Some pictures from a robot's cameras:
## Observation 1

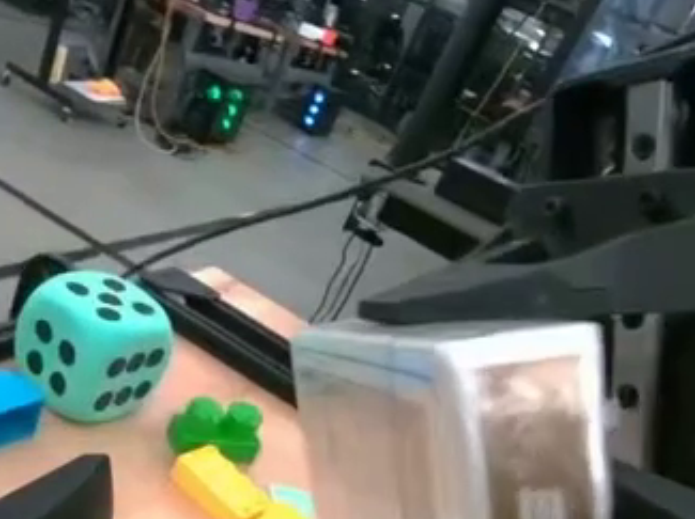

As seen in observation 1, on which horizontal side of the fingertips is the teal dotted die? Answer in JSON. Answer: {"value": "left"}
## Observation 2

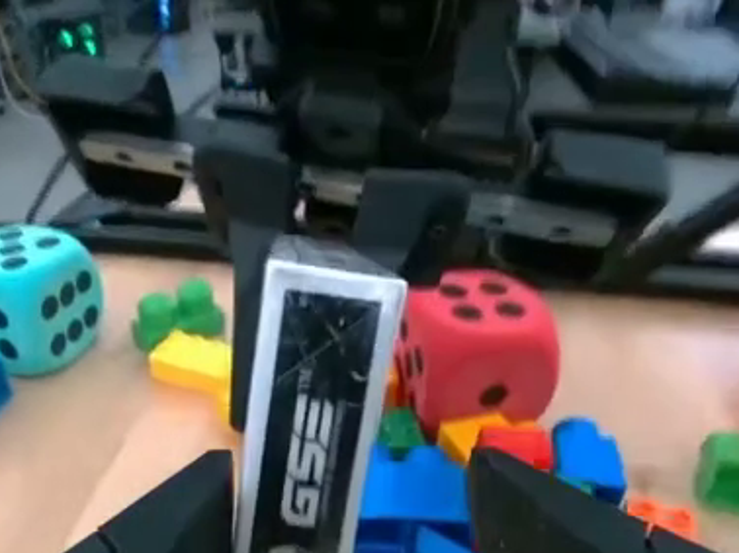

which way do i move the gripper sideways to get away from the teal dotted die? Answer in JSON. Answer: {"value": "right"}
